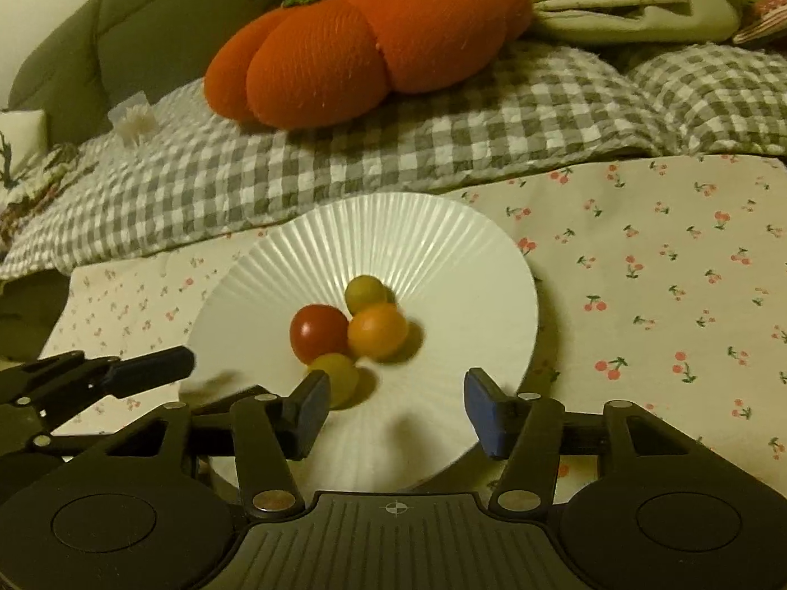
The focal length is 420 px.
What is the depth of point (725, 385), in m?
0.166
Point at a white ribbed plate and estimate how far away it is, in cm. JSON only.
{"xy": [457, 276], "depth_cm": 24.6}
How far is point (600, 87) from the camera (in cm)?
32.5
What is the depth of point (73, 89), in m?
0.806
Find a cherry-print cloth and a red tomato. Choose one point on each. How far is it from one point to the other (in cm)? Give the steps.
Cherry-print cloth: at (691, 283), depth ~ 21.4 cm
Red tomato: at (317, 331), depth ~ 23.4 cm
Difference across the image ~ 23.0 cm
Depth difference = 23.4 - 21.4 = 2.0 cm
Straight-line distance = sqrt(difference across the image**2 + depth difference**2) = sqrt(23.0**2 + 2.0**2) = 23.1 cm
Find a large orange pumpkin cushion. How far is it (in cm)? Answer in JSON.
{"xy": [423, 28], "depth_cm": 28.8}
